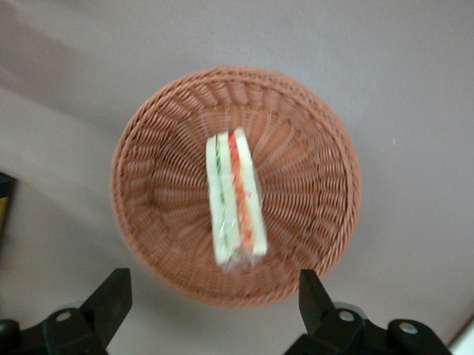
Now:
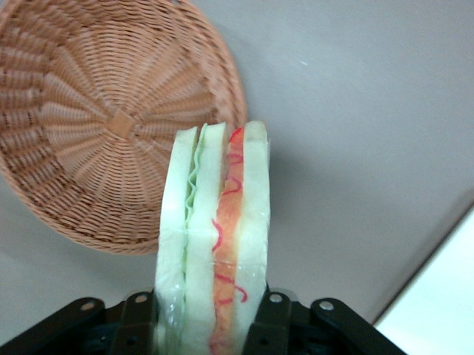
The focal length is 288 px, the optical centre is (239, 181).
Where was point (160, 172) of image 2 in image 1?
hidden
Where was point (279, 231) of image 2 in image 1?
[362, 279]
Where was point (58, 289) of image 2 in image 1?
[142, 337]
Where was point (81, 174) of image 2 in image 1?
[186, 233]
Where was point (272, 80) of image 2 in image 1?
[367, 154]
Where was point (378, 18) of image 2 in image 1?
[457, 109]
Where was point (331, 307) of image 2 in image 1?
on the gripper
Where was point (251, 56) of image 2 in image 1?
[350, 135]
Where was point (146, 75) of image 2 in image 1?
[259, 150]
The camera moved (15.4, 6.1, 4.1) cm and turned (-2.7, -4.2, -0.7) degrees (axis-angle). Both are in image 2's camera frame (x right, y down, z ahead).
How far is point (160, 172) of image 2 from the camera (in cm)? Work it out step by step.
In image 1: hidden, so can't triangulate
Depth by eye: about 34.5 cm
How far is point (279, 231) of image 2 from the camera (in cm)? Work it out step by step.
In image 1: (362, 279)
Lens distortion: small
Without the rotation = (362, 279) rotated by (2.7, 4.2, 0.7) degrees = (385, 269)
Disparity in x = 385 - 279 = 106 px
Pixels from centre = 385 - 239 = 146 px
Depth = (focal length * move right - pixels from centre * move ahead) / disparity = (288 * 15.4 - 146 * 4.1) / 106 = (4435.2 - 598.6) / 106 = 3836.6 / 106 = 36.2 cm
